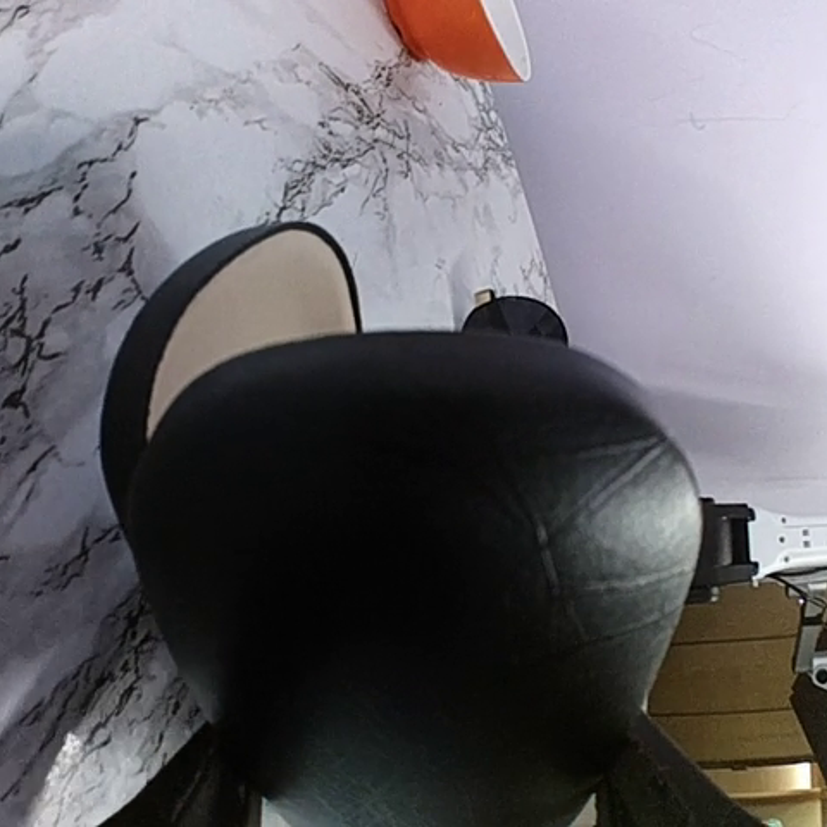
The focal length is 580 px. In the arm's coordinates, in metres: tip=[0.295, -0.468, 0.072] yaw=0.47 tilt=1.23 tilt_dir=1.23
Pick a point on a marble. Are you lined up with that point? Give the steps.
Marble: pixel (55, 150)
Going straight down, the gripper lands at: (194, 690)
Error right in the image: about -0.059 m
Error up in the image: about 0.109 m
Image right, in the arm's axes = (cos(yaw), sin(yaw)) = (cos(0.47), sin(0.47)) = (0.892, 0.453)
Image up, in the arm's axes = (-sin(yaw), cos(yaw)) = (-0.453, 0.892)
Move = error right * image right + error up * image up = -0.059 * (0.892, 0.453) + 0.109 * (-0.453, 0.892) = (-0.102, 0.071) m
New position = tip + move = (0.295, -0.468) + (-0.102, 0.071) = (0.193, -0.397) m
Distance to move = sqrt((-0.102)^2 + 0.071^2) = 0.124 m
Lined up (within 0.02 m)? 0.124 >= 0.02, so no
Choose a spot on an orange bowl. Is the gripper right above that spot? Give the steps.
Orange bowl: pixel (472, 38)
Going straight down, the gripper lands at: (194, 690)
Error right in the image: about 0.083 m
Error up in the image: about 0.279 m
Image right, in the arm's axes = (cos(yaw), sin(yaw)) = (cos(0.47), sin(0.47)) = (0.892, 0.453)
Image up, in the arm's axes = (-sin(yaw), cos(yaw)) = (-0.453, 0.892)
Move = error right * image right + error up * image up = 0.083 * (0.892, 0.453) + 0.279 * (-0.453, 0.892) = (-0.052, 0.286) m
New position = tip + move = (0.295, -0.468) + (-0.052, 0.286) = (0.243, -0.182) m
Distance to move = sqrt((-0.052)^2 + 0.286^2) = 0.291 m
Lined up (within 0.02 m)? 0.291 >= 0.02, so no
